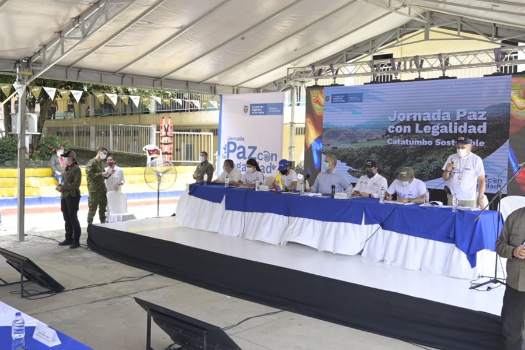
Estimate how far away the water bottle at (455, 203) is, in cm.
529.5
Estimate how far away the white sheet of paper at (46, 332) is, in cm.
253.7
